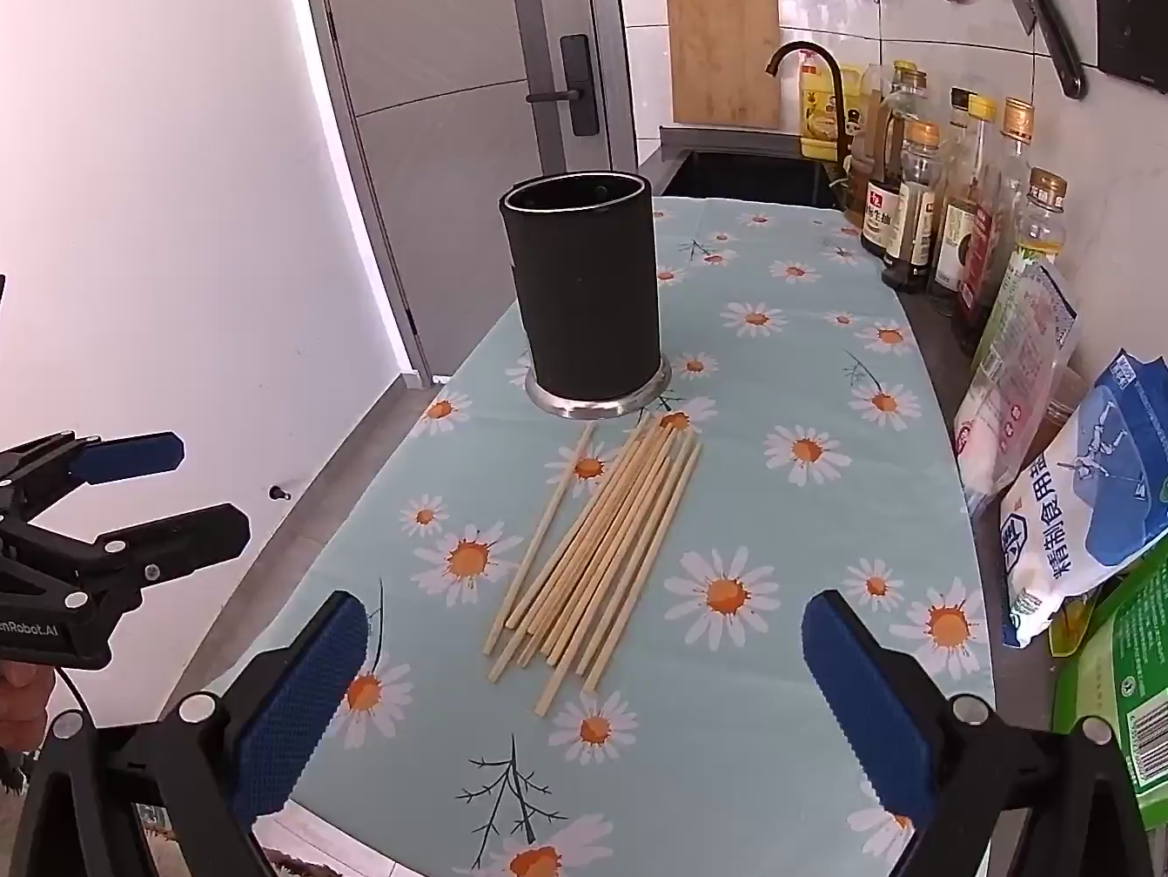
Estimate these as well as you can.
Question: The black cylindrical utensil holder near (579,232) width?
Answer: 9.8cm

Question: Depth-wise, the dark tap near (796,46) or the black cylindrical utensil holder near (579,232): which comes first?
Answer: the black cylindrical utensil holder

Question: If I'm looking through this camera, how far away is the cutting board near (724,30)?
Answer: 89.2cm

Question: Please determine how far apart the dark tap near (796,46) and the cutting board near (724,30) are.
Answer: 22.9cm

